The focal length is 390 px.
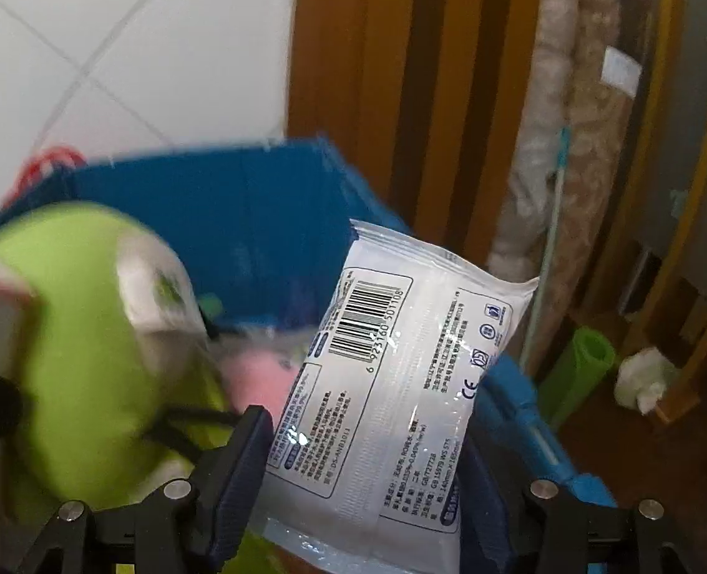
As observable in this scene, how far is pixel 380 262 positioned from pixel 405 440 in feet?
0.201

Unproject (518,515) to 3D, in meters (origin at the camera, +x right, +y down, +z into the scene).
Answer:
(0.034, 0.046, 0.063)

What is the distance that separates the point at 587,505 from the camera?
64 millimetres

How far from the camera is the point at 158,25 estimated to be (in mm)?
554

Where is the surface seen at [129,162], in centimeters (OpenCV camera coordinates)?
(-31.5, -18.0, 45.8)

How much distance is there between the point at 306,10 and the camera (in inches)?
21.43

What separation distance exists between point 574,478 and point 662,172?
1.103 metres

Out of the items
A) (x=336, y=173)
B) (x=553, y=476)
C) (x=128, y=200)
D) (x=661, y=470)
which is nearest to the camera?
(x=553, y=476)

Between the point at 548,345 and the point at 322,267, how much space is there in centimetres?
94.5

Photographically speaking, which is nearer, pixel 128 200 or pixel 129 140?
pixel 128 200

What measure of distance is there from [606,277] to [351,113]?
90.1cm

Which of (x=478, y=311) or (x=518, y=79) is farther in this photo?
(x=518, y=79)

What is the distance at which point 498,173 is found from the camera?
2.578 feet

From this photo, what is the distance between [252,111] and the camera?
2.348 feet

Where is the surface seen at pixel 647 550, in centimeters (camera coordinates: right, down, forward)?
(5.6, 4.9, 4.4)

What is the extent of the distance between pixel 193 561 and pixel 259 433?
44mm

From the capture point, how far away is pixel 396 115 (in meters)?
0.658

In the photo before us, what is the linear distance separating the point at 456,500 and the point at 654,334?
1.191m

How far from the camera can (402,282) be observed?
0.126 metres

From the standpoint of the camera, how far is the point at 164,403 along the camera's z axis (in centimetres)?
13.4

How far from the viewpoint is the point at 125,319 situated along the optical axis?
0.406 ft

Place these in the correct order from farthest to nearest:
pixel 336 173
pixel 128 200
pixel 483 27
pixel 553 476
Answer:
pixel 483 27, pixel 128 200, pixel 336 173, pixel 553 476
